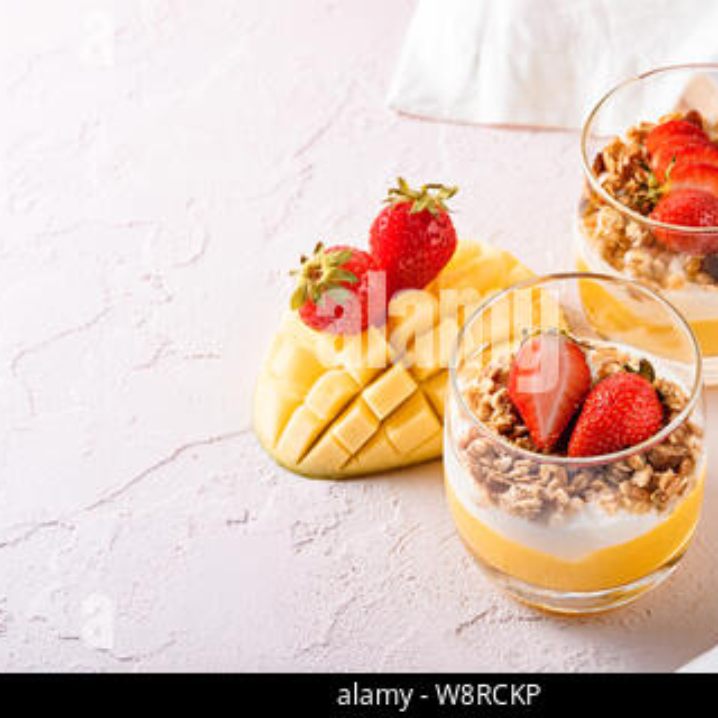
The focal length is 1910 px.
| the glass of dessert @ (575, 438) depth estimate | 59.7 centimeters |
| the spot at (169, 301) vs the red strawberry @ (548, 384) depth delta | 14.3 centimeters |
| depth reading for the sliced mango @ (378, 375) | 68.4 centimeters |
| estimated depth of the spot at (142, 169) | 79.7 centimeters |
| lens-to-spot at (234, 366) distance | 72.2 centimeters |
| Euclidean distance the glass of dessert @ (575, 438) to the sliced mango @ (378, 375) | 11.0 centimeters |
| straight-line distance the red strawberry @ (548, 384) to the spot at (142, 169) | 26.5 centimeters |
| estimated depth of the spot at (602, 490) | 58.8 centimeters |
